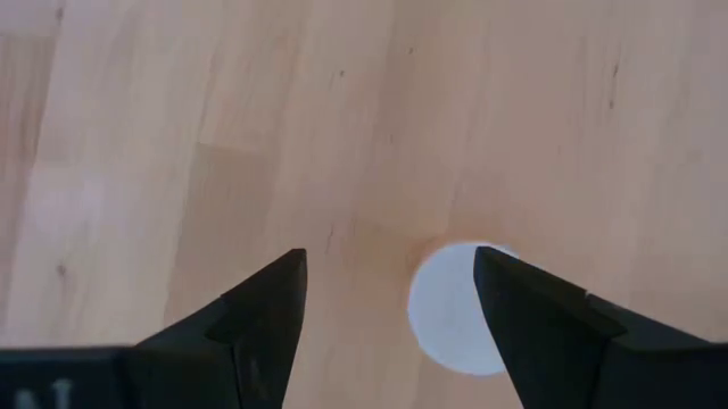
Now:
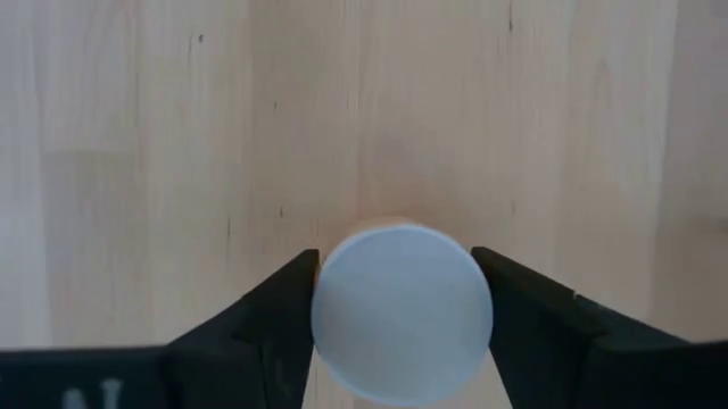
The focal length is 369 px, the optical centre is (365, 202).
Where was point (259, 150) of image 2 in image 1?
[371, 171]
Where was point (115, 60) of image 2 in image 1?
[271, 82]
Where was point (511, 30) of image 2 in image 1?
[607, 104]
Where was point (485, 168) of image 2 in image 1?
[566, 220]
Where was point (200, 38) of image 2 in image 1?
[341, 73]
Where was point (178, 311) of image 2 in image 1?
hidden
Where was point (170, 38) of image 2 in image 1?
[317, 70]
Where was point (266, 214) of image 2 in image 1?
[367, 225]
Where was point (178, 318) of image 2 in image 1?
hidden
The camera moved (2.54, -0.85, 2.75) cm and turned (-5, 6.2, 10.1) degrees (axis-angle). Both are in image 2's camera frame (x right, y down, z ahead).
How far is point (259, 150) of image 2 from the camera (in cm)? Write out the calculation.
In image 1: (371, 171)
Lens distortion: small
Corrected for the turn = (371, 171) rotated by (5, -6.2, -10.1) degrees = (322, 141)
Shift in x = 322 − 259 = 63 px
Pixels from centre = 322 − 365 = -43 px
Depth = (focal length × move right − pixels from centre × move ahead) / shift = (369 × 2.54 − (-43) × 2.75) / 63 = (937.26 − (-118.25)) / 63 = 1055.51 / 63 = 16.8 cm
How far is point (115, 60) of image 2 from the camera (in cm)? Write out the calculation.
In image 1: (271, 82)
Lens distortion: small
Corrected for the turn = (271, 82) rotated by (5, -6.2, -10.1) degrees = (199, 64)
Shift in x = 199 − 115 = 84 px
Pixels from centre = 199 − 365 = -166 px
Depth = (focal length × move right − pixels from centre × move ahead) / shift = (369 × 2.54 − (-166) × 2.75) / 84 = (937.26 − (-456.5)) / 84 = 1393.76 / 84 = 16.6 cm
